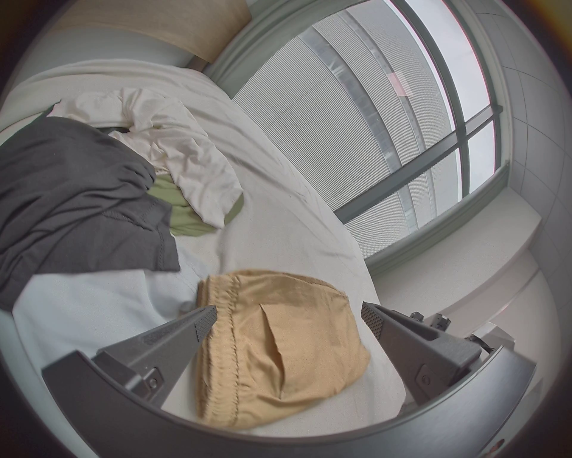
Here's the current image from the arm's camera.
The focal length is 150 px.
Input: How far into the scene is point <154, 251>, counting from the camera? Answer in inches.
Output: ~4.7in
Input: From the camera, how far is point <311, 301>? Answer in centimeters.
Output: ~29.3cm
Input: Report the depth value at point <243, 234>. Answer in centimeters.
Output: ~27.2cm
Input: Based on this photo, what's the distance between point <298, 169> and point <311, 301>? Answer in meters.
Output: ~1.075m
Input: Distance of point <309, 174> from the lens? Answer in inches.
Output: ~47.7in
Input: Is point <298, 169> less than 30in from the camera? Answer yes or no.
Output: no
